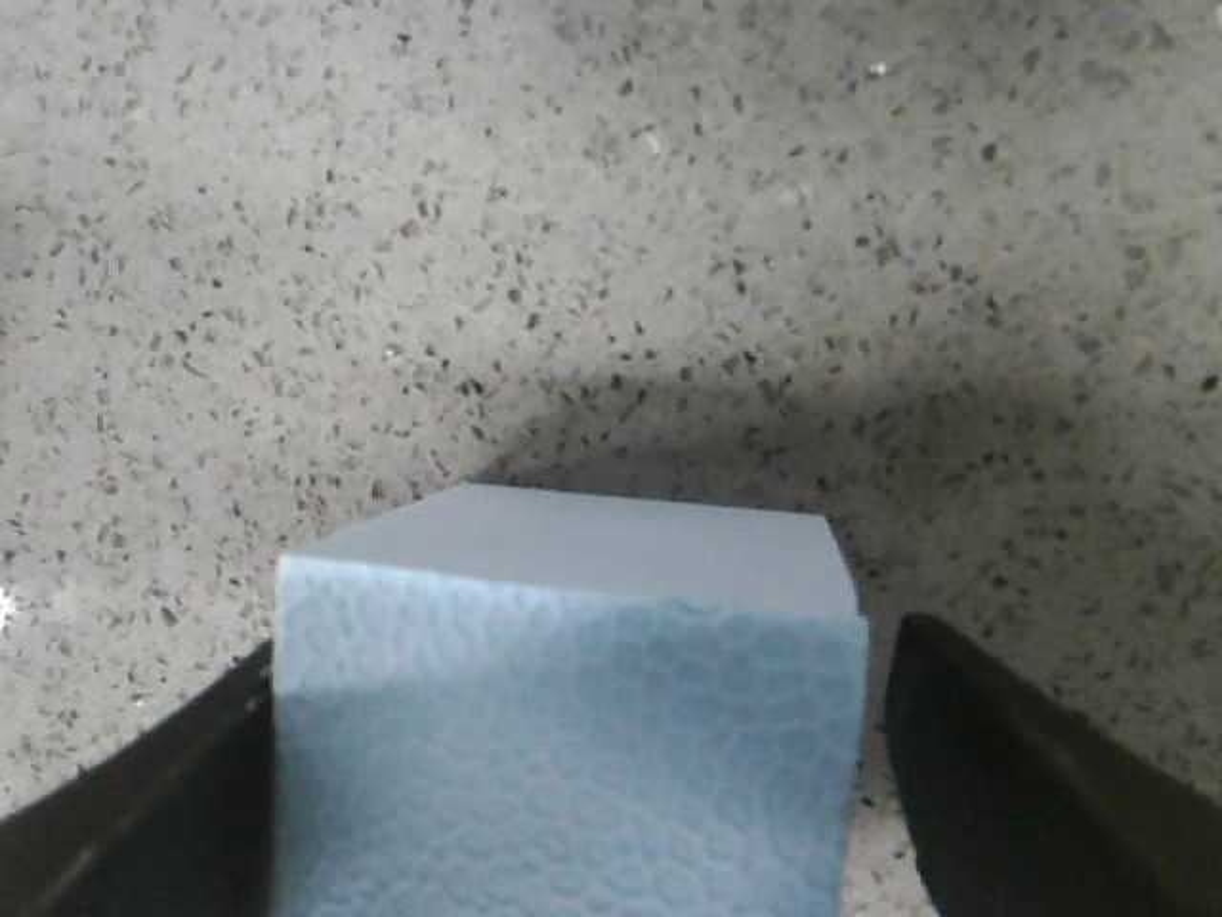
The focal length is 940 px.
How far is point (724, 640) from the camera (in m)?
0.089
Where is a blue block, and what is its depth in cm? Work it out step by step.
Position in the image: (562, 705)
Edges: (277, 701), (862, 701)
Span in the image = 862 − 277 = 585 px
True span ≈ 5.7 cm
Distance from the camera = focal length × true span ÷ span in the image = 940 × 5.7 ÷ 585 = 9.2 cm
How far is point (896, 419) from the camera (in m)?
0.144
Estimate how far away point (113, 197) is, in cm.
16.3
